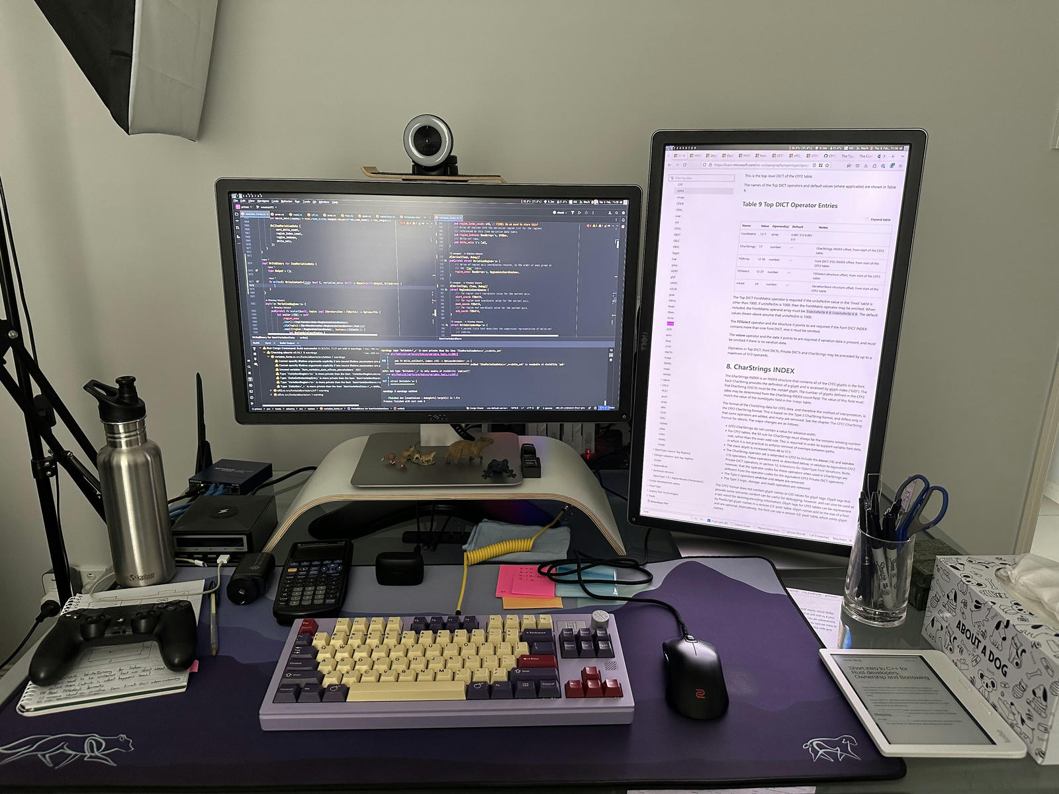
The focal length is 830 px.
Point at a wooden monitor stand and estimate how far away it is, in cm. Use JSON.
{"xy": [548, 486], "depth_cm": 110.3}
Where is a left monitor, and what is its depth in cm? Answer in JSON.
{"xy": [429, 300], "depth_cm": 108.9}
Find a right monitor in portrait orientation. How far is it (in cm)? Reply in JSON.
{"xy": [769, 329], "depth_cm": 103.9}
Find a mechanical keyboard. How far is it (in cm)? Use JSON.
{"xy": [449, 673], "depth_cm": 84.2}
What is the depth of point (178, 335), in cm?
137.3
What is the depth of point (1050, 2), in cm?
123.8
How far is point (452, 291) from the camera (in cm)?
108.7
